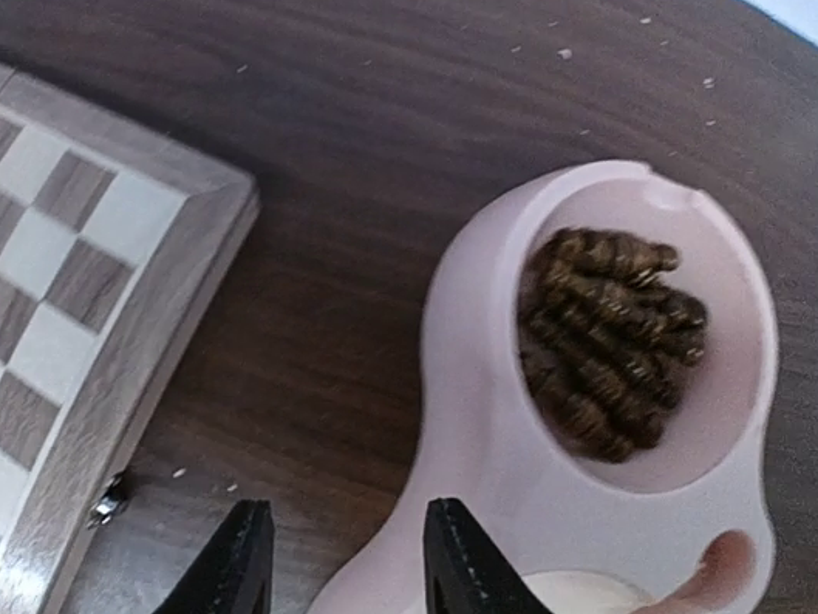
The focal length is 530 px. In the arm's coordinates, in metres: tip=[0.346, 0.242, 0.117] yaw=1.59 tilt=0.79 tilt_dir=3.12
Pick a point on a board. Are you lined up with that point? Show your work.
Board: pixel (39, 248)
Where the gripper would land if it went straight down: (336, 483)
Gap right in the picture: about -0.121 m
Gap up in the picture: about 0.086 m
Picture right, in the arm's axes = (cos(yaw), sin(yaw)) = (cos(1.59), sin(1.59)) = (-0.019, 1.000)
Picture up, in the arm's axes = (-sin(yaw), cos(yaw)) = (-1.000, -0.019)
Move = gap right * picture right + gap up * picture up = -0.121 * (-0.019, 1.000) + 0.086 * (-1.000, -0.019) = (-0.084, -0.123) m
Target = tip + move = (0.346, 0.242) + (-0.084, -0.123) = (0.262, 0.119) m
Distance to move = sqrt((-0.084)^2 + (-0.123)^2) = 0.149 m
Lined up (within 0.02 m)? 0.149 >= 0.02, so no
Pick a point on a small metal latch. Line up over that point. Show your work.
Small metal latch: pixel (110, 504)
Where the gripper would land if it went straight down: (336, 483)
Gap right in the picture: about -0.087 m
Gap up in the picture: about -0.012 m
Picture right, in the arm's axes = (cos(yaw), sin(yaw)) = (cos(1.59), sin(1.59)) = (-0.019, 1.000)
Picture up, in the arm's axes = (-sin(yaw), cos(yaw)) = (-1.000, -0.019)
Move = gap right * picture right + gap up * picture up = -0.087 * (-0.019, 1.000) + (-0.012) * (-1.000, -0.019) = (0.014, -0.087) m
Target = tip + move = (0.346, 0.242) + (0.014, -0.087) = (0.360, 0.155) m
Distance to move = sqrt(0.014^2 + (-0.087)^2) = 0.088 m
Lined up before moving (within 0.02 m)? 0.088 >= 0.02, so no
